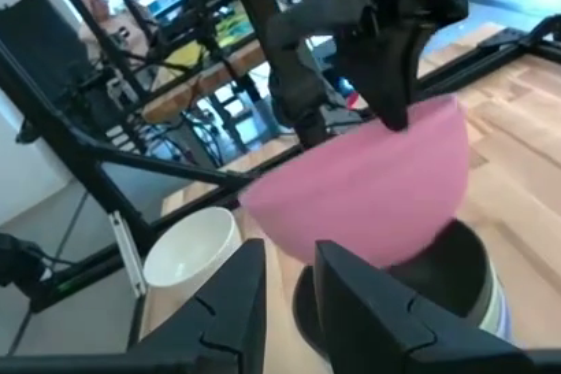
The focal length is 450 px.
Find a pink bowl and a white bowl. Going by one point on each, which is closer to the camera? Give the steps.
Pink bowl: at (367, 192), depth: about 24.3 cm
White bowl: at (197, 244), depth: about 67.8 cm
Comparison: 24.3 < 67.8
Closer: pink bowl
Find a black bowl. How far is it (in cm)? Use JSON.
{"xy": [446, 273], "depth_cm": 32.6}
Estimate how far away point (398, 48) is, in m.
0.30
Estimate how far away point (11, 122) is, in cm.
373.5
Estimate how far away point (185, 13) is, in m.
1.98
